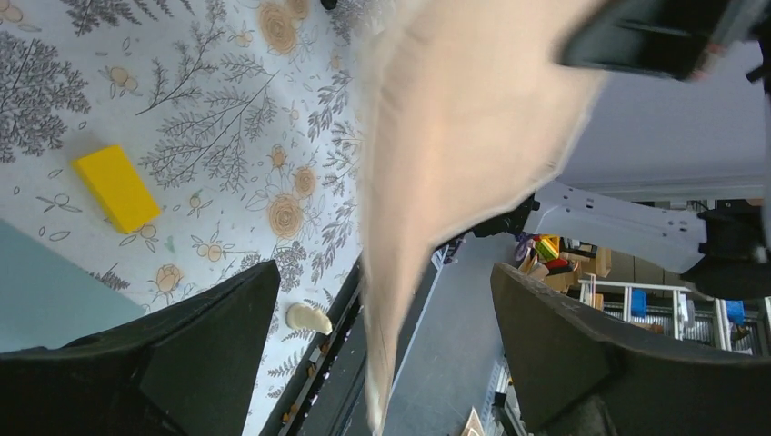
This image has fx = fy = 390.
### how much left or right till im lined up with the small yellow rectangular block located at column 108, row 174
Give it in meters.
0.166 left

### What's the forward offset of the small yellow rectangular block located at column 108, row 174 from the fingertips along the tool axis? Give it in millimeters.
89

